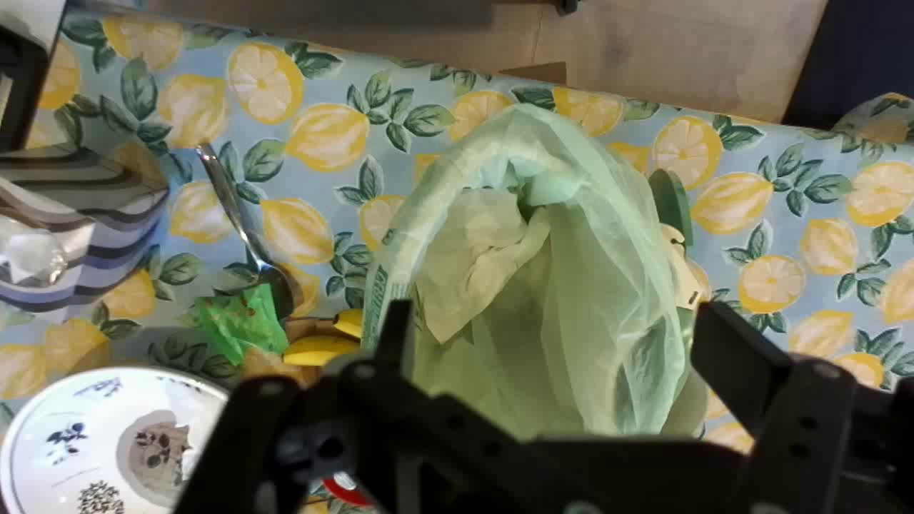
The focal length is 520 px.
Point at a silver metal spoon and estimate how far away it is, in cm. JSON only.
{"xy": [232, 202], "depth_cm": 56.8}
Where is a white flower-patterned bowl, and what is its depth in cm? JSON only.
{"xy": [46, 404], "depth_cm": 57.9}
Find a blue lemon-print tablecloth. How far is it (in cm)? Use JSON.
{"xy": [796, 296], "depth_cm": 62.5}
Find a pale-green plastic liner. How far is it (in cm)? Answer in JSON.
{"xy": [613, 314], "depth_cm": 39.0}
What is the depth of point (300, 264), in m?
0.595
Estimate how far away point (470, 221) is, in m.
0.498
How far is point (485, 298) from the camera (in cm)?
54.4
